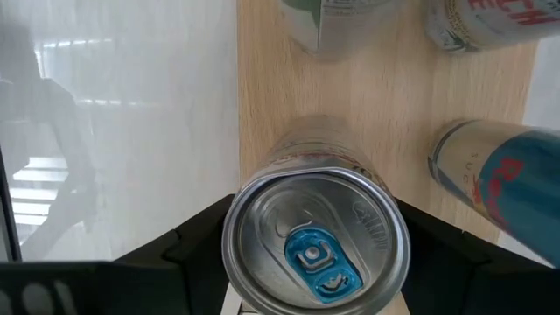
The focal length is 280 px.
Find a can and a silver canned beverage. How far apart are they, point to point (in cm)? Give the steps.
Can: at (316, 241), depth ~ 7.9 cm
Silver canned beverage: at (471, 25), depth ~ 13.9 cm
Offset in the image plane ~ 12.2 cm
Depth offset = 13.9 - 7.9 = 6.0 cm
Distance = sqrt(offset in the image plane**2 + depth offset**2) = sqrt(12.2**2 + 6.0**2) = 13.6 cm
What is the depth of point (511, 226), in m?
0.12
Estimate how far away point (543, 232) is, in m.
0.10
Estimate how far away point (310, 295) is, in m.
0.08
